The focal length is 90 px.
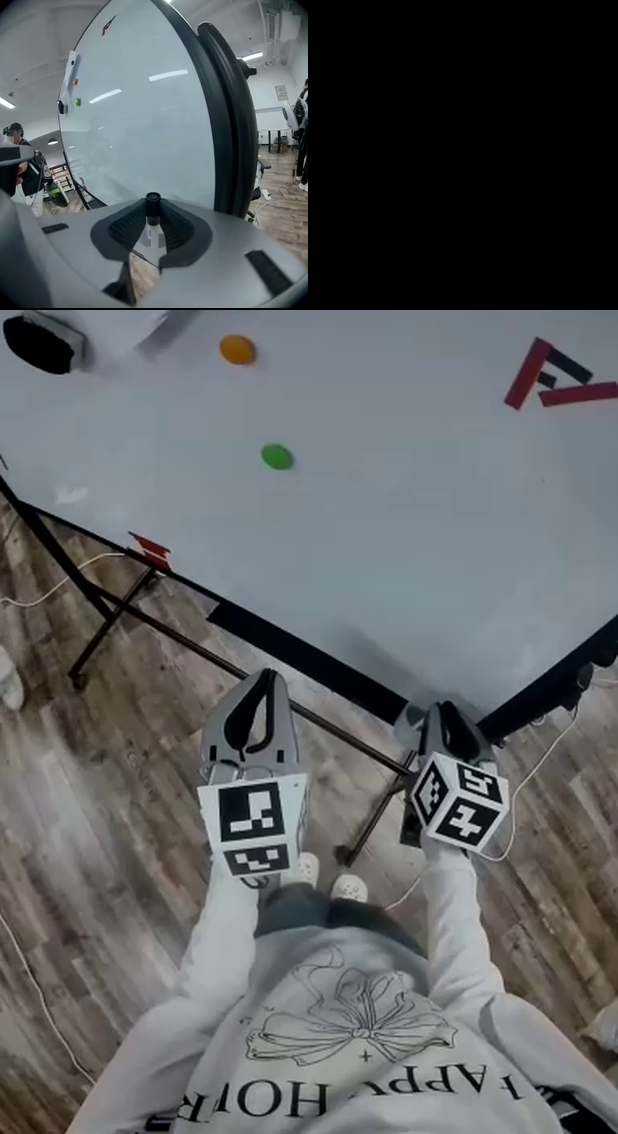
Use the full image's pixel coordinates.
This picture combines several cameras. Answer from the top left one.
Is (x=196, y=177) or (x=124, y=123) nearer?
(x=196, y=177)

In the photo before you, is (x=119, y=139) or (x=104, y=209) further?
(x=119, y=139)

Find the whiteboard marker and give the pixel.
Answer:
(152, 232)

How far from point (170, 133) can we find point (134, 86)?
0.088m

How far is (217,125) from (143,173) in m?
0.122

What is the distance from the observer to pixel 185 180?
0.110 m

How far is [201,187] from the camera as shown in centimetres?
10.0

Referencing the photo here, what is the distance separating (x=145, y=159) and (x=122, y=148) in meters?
0.053

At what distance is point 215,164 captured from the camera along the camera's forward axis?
0.085 meters

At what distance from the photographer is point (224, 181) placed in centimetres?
8.2

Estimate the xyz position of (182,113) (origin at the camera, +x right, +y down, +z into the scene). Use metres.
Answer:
(0.031, -0.043, 0.091)

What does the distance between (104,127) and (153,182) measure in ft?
0.499

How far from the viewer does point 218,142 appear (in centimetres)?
7.8

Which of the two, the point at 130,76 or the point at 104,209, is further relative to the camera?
the point at 130,76

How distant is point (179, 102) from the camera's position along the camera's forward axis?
8.9 centimetres

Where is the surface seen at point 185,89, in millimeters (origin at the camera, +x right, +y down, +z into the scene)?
(34, -68, 82)

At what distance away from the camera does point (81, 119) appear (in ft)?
0.832

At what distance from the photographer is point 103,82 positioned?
0.147 metres
